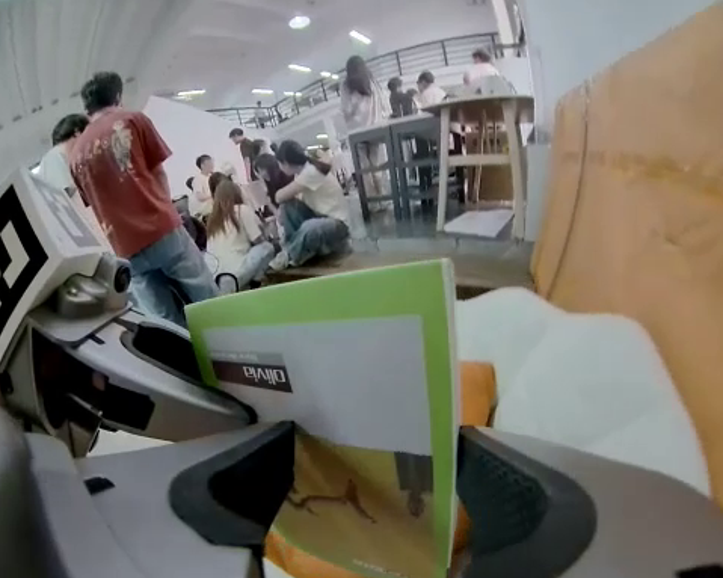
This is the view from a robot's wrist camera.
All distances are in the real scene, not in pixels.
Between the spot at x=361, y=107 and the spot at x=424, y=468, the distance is 237.0 centimeters.
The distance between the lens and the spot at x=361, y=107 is 176.4 centimeters.
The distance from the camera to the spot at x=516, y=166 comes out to 94.2 centimeters.
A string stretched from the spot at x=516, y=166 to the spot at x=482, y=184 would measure 110.4 centimeters.
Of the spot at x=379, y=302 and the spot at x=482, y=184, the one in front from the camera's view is the spot at x=379, y=302.
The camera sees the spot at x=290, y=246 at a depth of 153.0 centimeters.
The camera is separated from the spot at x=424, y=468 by 6.5 centimeters.
